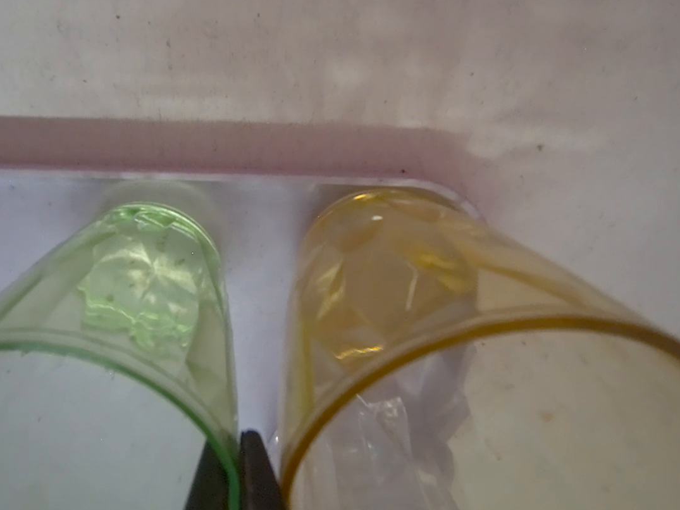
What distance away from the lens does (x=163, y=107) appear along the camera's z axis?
0.435 feet

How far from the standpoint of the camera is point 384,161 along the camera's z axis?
6.15 inches

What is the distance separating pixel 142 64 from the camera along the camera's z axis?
0.125m

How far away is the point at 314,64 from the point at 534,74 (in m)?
0.071

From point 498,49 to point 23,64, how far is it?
6.14 inches

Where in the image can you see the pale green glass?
(66, 428)

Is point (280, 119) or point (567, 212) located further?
point (567, 212)

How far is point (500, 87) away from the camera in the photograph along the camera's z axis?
0.507ft

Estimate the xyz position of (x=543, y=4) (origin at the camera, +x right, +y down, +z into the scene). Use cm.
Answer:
(6.0, -7.3, 14.6)

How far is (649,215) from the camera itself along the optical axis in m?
0.186

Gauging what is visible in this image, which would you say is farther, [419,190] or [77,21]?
[419,190]

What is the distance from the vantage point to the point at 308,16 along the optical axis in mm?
131

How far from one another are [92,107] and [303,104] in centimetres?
7.3

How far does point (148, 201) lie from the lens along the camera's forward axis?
0.469 feet

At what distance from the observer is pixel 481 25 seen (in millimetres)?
144

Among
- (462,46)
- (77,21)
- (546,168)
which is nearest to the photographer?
(77,21)

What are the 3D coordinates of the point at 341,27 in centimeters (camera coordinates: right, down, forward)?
(0.0, -6.8, 13.5)
